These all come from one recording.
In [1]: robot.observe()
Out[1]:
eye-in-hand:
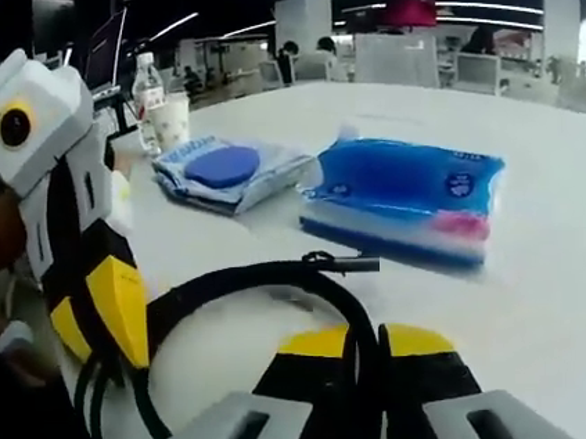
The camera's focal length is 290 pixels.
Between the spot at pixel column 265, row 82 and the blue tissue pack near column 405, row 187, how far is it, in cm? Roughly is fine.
403cm
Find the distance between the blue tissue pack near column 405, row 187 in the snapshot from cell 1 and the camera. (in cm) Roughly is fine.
18cm
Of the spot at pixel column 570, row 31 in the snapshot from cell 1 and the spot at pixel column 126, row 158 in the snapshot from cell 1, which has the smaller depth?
the spot at pixel column 126, row 158 in the snapshot from cell 1
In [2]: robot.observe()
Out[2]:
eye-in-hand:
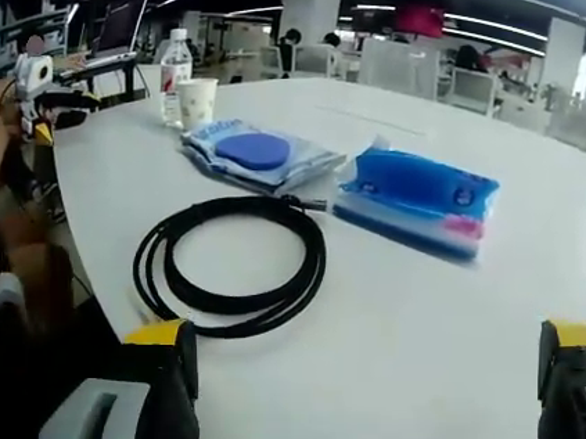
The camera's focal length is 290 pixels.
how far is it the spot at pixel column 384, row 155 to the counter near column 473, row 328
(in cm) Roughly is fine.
16cm
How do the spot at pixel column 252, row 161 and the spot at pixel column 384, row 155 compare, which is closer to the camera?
the spot at pixel column 384, row 155
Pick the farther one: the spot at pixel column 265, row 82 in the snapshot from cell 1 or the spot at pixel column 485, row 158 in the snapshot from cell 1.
the spot at pixel column 265, row 82 in the snapshot from cell 1
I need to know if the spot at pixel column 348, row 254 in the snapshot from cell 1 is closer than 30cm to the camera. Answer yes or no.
yes
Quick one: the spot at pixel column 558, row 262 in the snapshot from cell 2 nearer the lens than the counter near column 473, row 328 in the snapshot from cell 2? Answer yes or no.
no
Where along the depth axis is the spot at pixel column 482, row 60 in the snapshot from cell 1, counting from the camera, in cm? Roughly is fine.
194cm
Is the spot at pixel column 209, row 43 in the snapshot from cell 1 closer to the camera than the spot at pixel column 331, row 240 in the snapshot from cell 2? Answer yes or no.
no
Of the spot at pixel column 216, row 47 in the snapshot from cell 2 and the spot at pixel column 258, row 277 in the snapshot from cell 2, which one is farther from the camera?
the spot at pixel column 216, row 47 in the snapshot from cell 2
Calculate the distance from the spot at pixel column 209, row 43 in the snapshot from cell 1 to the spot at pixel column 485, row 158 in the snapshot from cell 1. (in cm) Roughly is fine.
578cm
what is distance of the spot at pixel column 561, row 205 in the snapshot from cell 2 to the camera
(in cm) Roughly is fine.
29cm
